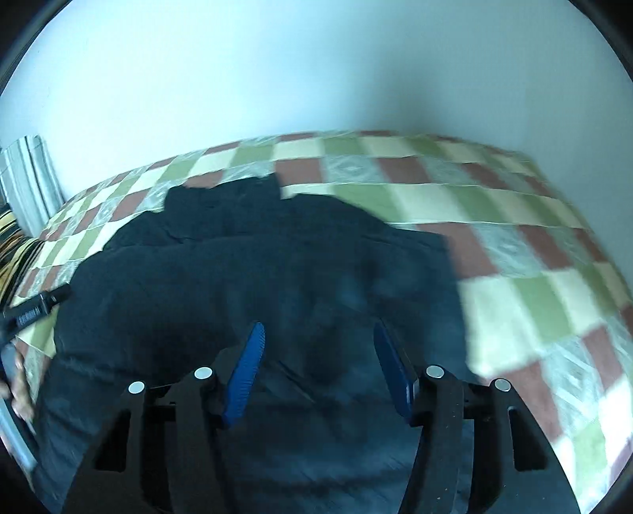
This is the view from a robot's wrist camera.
the jacket at pixel (245, 277) depth value (millimetres): 236
point (152, 312) compared to point (327, 59), nearer: point (152, 312)
point (274, 408) distance to camera (millimetres): 151
point (212, 290) camera distance (millimetres): 227
